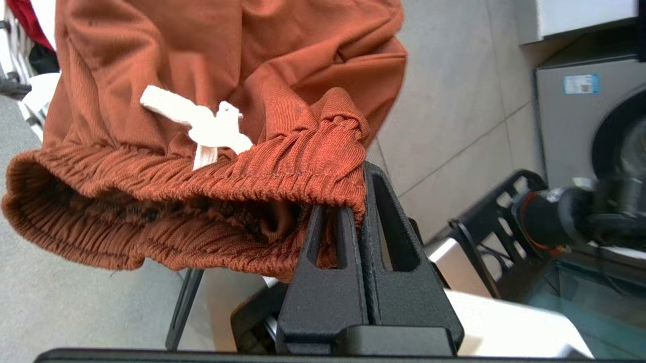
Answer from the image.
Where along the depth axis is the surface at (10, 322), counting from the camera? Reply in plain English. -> It's 0.562 m away.
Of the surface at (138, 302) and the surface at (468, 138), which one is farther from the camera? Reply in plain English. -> I'd go with the surface at (468, 138).
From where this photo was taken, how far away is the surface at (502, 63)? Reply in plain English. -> I'd say 1.234 m.
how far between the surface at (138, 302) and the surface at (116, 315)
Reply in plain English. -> Roughly 0.043 m in a straight line.
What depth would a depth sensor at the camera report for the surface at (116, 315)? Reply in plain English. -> I'd estimate 0.648 m.
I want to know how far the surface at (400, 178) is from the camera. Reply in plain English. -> Close to 1.039 m.
